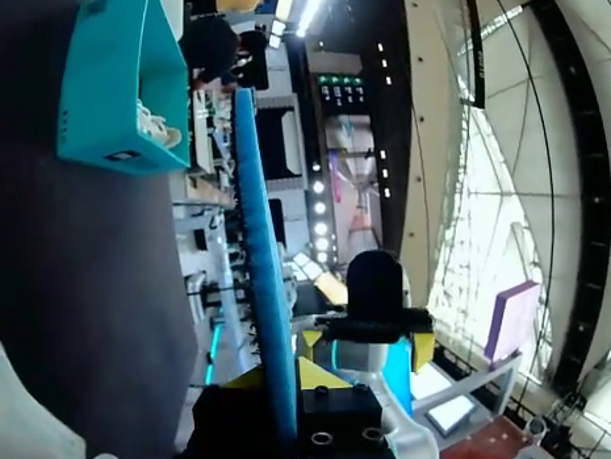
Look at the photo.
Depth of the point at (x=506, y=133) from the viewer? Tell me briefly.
Depth: 4.1m.
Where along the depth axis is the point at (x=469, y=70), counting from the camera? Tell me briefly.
Somewhere near 4.3m.
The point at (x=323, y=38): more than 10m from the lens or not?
No.
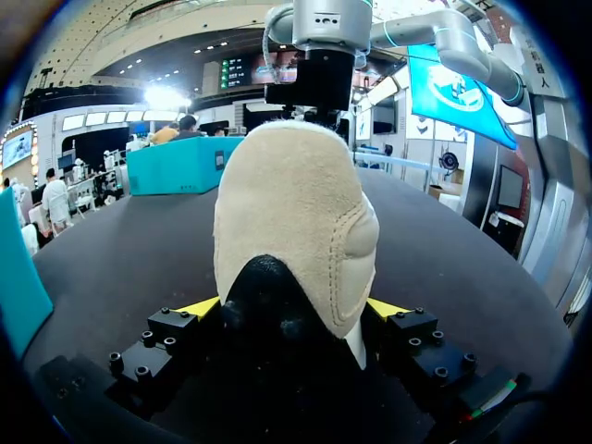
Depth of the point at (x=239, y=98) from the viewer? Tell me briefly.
Depth: 5.3m.
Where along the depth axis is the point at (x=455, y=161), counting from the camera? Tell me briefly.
Somewhere near 2.0m.
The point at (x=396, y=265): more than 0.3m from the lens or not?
No.
